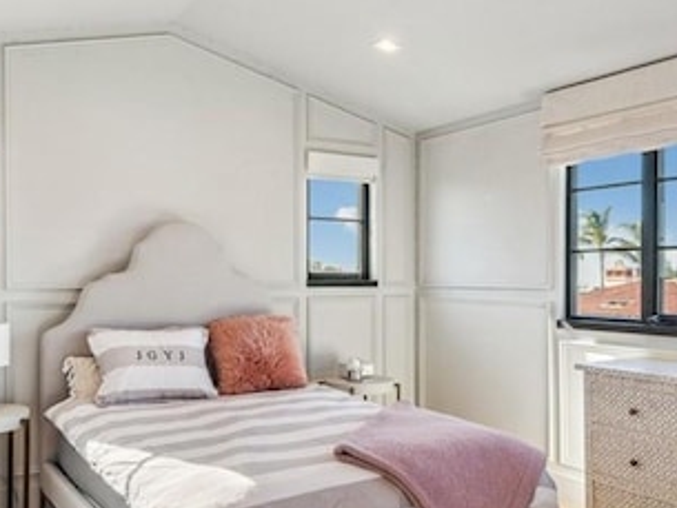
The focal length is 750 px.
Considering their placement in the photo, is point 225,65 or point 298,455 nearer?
point 298,455

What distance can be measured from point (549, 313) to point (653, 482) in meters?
1.32

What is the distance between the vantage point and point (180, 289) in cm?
422

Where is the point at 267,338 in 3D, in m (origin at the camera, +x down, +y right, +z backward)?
(0.47, -0.39, -4.10)

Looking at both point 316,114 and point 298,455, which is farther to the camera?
point 316,114

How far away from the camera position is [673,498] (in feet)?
9.98

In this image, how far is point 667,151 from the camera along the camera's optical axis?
3.82 metres

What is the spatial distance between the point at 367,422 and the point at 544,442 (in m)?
1.61

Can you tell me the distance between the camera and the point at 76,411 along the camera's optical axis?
135 inches

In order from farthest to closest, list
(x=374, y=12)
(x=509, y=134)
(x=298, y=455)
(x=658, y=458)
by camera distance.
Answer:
(x=509, y=134) > (x=374, y=12) > (x=658, y=458) > (x=298, y=455)

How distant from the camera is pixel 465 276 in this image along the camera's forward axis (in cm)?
491

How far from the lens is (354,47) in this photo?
421 centimetres

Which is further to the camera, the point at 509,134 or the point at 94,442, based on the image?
the point at 509,134

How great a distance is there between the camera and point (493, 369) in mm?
4662

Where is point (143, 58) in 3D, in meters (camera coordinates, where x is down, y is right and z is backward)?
(-1.11, -1.12, -4.36)

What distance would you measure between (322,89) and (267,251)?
1113 millimetres

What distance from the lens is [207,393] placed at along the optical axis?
3.80 metres

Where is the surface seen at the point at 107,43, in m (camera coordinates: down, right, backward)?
(-1.17, -1.29, -4.25)

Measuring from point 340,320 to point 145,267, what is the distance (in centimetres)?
141

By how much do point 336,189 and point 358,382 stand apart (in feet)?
4.42

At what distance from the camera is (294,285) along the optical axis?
4779mm

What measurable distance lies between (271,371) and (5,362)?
134cm

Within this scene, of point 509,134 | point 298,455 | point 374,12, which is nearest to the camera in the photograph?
point 298,455
